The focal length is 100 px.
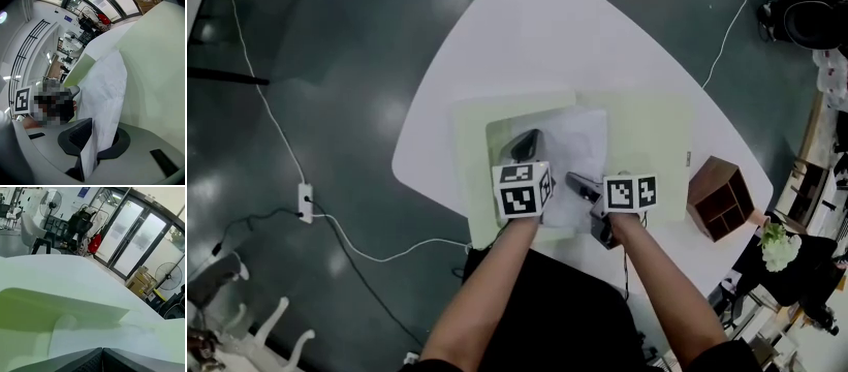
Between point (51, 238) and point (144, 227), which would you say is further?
point (144, 227)

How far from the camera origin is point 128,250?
3.076m

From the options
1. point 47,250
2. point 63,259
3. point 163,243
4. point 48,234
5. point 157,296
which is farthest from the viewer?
point 163,243

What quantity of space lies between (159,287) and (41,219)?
454.1 centimetres

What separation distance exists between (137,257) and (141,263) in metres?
0.244

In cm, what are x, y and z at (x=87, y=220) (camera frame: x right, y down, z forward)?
(-13.2, -131.5, 208.0)

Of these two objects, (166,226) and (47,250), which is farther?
(166,226)

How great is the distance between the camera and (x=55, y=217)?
10.378 feet

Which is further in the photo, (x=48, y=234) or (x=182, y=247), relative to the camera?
(x=182, y=247)

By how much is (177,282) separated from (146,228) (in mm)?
1864

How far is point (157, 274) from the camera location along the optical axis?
2502mm

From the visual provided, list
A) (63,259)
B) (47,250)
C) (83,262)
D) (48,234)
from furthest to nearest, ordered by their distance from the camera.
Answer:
1. (48,234)
2. (47,250)
3. (83,262)
4. (63,259)

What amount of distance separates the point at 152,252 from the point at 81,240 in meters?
2.162

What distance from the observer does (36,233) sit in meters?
1.061

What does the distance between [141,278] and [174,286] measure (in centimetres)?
109.8

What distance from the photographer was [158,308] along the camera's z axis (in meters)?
2.297

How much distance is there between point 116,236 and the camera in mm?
3124

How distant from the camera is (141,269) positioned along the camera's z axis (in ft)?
8.171

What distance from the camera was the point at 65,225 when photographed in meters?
2.378

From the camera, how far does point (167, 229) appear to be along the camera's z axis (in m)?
2.475

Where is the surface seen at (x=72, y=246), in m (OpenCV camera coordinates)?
(-0.548, -0.908, 2.671)

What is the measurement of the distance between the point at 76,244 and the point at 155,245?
2371mm

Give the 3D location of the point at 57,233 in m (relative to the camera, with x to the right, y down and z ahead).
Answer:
(-1.206, -1.623, 3.305)
